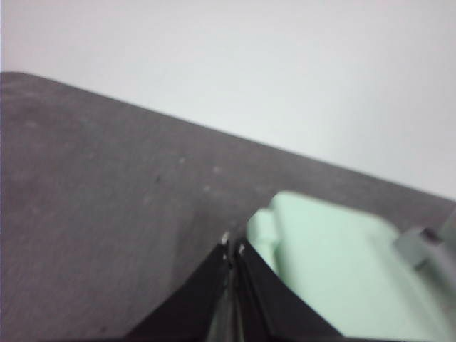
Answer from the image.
Lateral offset, tool tip to the griddle cover at (342, 271)? A rough figure will do. Write numbers in words.
Answer: Right by ten centimetres
How far is the griddle cover at (342, 271) from me, looking through this camera? A rough figure will do. Write numbers in words.
Answer: Twenty-nine centimetres
Point the gripper at the griddle cover at (342, 271): going by the camera picture, up or down?
Answer: Down
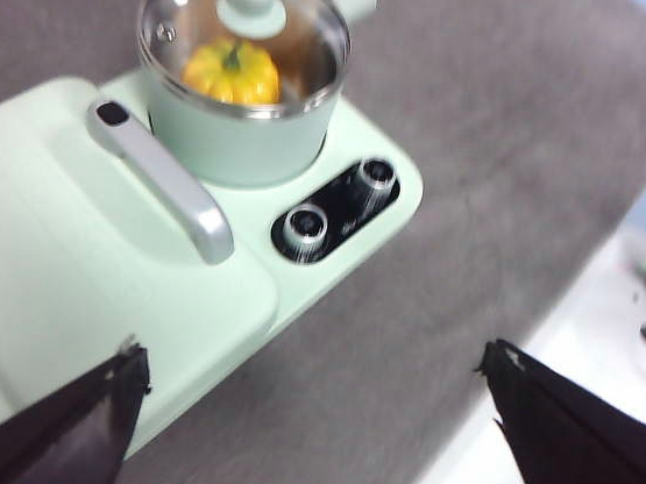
Lateral offset, tool tip to the yellow-orange pumpkin at (231, 71)? A rough figure will do. Write numbers in words.
Answer: Left by seven centimetres
How far is the yellow-orange pumpkin at (231, 71) from me, looking through this camera? A rough figure will do. Write numbers in words.
Answer: Forty-one centimetres
Point the gripper at the yellow-orange pumpkin at (231, 71): going by the camera picture, up or down?
Answer: Up
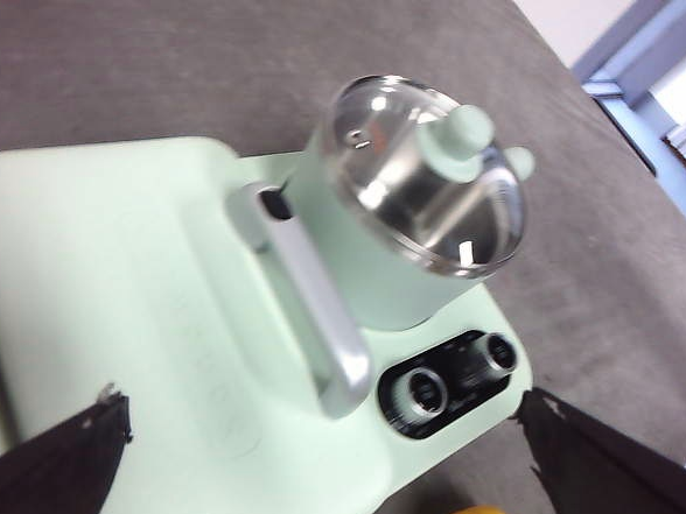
Lateral offset, tool tip to the lid at (424, 175)? A rough figure will do. Write numbers in words.
Answer: Right by six centimetres
How far is the lid at (424, 175) from me, looking through this camera? A rough figure will do. Write numbers in words.
Answer: Thirty-two centimetres
Point the gripper at the lid at (424, 175): going by the camera picture, up or down?
Answer: Up
